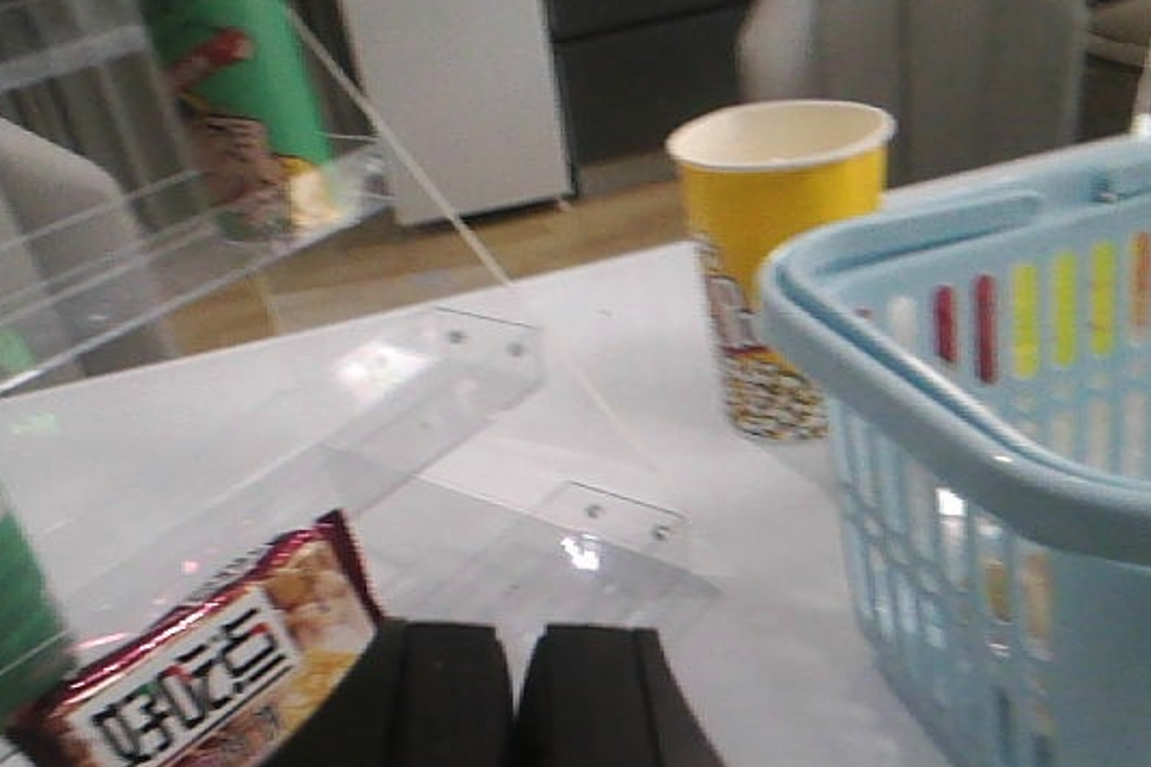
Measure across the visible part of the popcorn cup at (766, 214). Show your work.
True span ~ 19.5 cm
Endpoints: (730, 420), (786, 101)
Span in the image = sqrt((786 - 730)**2 + (420 - 101)**2) = 324 px
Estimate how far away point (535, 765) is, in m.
0.093
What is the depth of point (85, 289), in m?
0.437
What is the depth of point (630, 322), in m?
0.840
